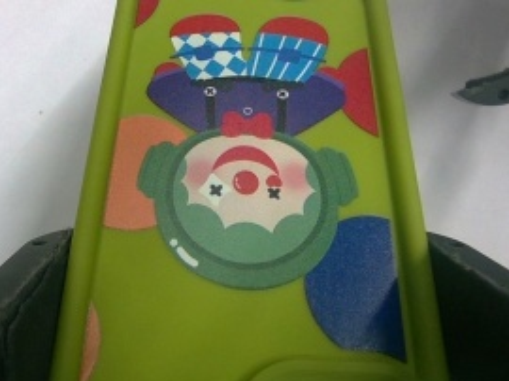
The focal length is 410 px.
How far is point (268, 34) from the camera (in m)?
0.098
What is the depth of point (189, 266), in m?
0.077
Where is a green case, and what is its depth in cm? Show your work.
Pixel: (249, 342)
Endpoints: (76, 226), (423, 226)
Size in the image = 423 - 76 = 347 px
Real size ≈ 6.7 cm
Distance = focal length × real size / size in the image = 410 × 6.7 / 347 = 7.9 cm
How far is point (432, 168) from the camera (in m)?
0.172
